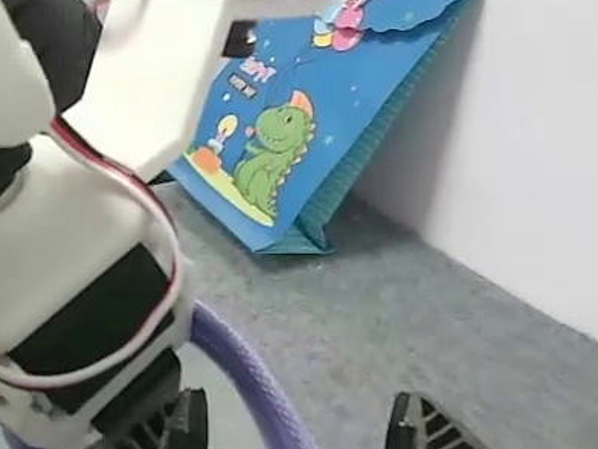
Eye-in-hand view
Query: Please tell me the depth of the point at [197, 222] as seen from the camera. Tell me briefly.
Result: Maybe 59.2 cm.
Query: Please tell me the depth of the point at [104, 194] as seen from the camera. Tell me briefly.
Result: Maybe 14.2 cm.
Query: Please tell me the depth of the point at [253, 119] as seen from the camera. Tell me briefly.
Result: Maybe 59.0 cm.
